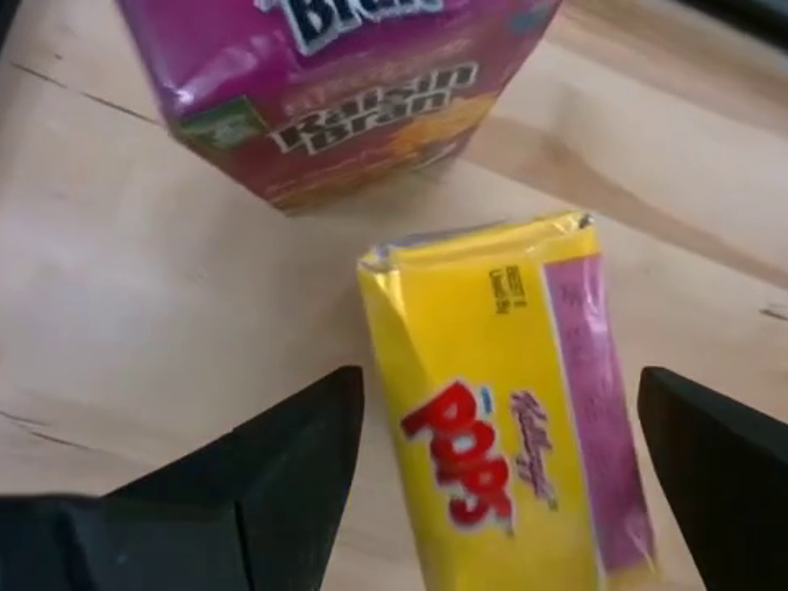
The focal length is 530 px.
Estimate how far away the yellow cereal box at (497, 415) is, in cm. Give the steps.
Actual size ≈ 4.1 cm
Edge pixels: (392, 435), (623, 392)
Apparent size = √((623 - 392)² + (435 - 392)²) = 235 px
Distance = focal length × actual size / apparent size = 530 × 4.1 / 235 = 9.2 cm
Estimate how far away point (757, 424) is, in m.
0.079
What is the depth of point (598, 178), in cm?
21.4
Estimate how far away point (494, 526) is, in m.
0.091
